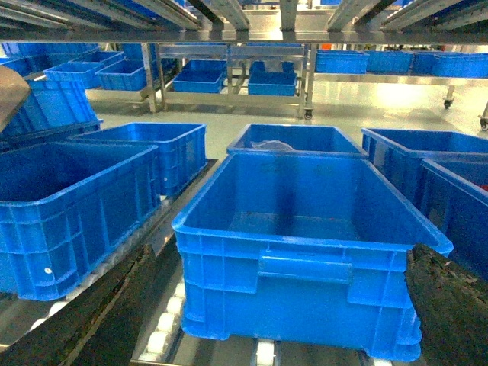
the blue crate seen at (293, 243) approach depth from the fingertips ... 18.2 centimetres.
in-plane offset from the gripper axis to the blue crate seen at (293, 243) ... 3.7 centimetres to the right / 14.6 centimetres down.
